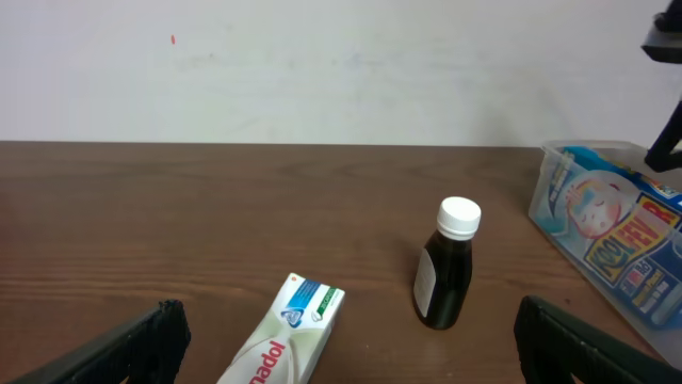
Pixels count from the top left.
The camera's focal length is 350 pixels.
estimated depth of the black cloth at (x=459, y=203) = not found
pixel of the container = (x=597, y=213)
